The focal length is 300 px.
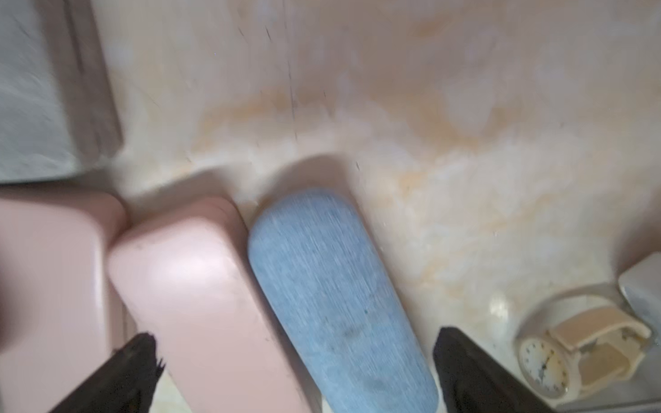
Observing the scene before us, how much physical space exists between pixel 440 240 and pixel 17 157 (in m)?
0.221

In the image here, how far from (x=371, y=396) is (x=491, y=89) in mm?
166

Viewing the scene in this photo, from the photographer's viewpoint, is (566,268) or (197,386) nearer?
(197,386)

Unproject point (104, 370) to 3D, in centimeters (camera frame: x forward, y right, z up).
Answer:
(7.2, -5.7, -3.8)

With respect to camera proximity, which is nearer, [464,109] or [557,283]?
[464,109]

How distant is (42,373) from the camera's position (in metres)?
0.160

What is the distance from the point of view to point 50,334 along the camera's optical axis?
0.153 metres

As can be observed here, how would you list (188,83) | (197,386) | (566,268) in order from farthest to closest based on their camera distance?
(566,268), (197,386), (188,83)

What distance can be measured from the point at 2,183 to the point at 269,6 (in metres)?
0.161

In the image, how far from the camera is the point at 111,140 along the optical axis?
0.142m

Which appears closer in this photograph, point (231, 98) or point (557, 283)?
point (231, 98)

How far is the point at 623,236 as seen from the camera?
19.9cm

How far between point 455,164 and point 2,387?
0.934ft

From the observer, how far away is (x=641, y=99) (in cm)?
17.4

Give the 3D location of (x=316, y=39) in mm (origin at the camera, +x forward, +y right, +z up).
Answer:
(148, -8, 79)

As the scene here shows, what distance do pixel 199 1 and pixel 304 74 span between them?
6.1cm

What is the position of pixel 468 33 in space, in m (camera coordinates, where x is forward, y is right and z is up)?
(0.154, 0.067, 0.081)

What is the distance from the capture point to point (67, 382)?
0.539ft

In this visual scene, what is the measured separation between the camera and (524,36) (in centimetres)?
15.8

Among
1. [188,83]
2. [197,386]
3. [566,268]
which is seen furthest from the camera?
[566,268]

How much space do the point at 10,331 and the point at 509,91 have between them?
0.293 meters

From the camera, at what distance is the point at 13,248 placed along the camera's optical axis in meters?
0.136

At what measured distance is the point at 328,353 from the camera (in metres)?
0.165
